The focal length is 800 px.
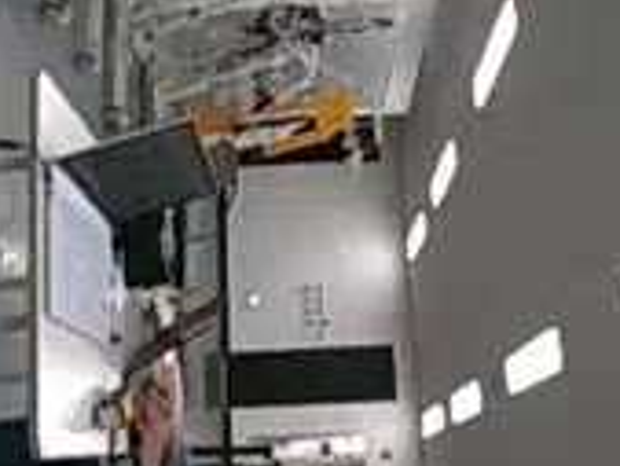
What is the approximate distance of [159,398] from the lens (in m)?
1.75

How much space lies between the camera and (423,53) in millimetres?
8919

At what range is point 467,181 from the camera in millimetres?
7381

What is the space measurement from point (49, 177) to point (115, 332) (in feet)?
1.53

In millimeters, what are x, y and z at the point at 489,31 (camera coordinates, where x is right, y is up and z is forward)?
(1422, 1595, 6430)

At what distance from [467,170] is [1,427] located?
5.93 metres

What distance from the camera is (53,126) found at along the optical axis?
1.28 meters

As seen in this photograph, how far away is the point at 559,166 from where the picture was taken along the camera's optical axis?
16.300 feet

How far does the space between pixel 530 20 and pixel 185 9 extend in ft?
7.54

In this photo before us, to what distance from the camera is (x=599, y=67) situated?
426.4cm

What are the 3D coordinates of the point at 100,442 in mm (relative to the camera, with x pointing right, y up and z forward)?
(-383, -384, 1433)

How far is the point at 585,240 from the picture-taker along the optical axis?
4.57 metres

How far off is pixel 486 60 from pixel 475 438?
3496 millimetres

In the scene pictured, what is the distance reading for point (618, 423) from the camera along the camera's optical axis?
4.13m

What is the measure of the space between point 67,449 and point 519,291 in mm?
5020

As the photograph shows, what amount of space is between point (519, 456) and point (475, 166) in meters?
2.57

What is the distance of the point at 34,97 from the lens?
48.89 inches

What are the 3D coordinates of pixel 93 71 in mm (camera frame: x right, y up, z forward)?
(-1133, 840, 4204)
